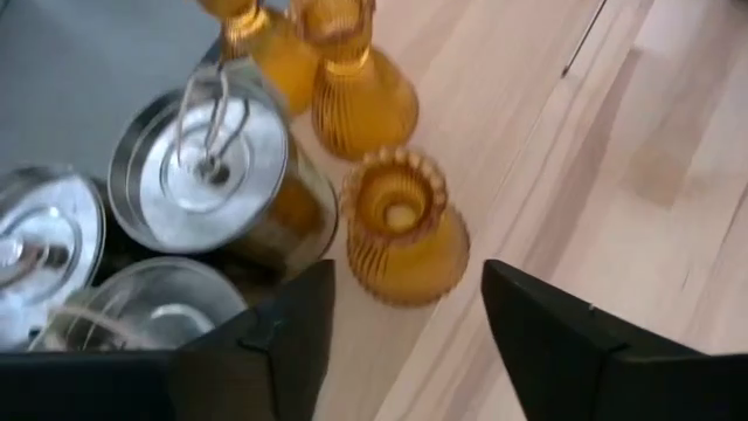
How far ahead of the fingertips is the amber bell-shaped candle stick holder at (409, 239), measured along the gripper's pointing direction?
0.037 m along the approach axis.
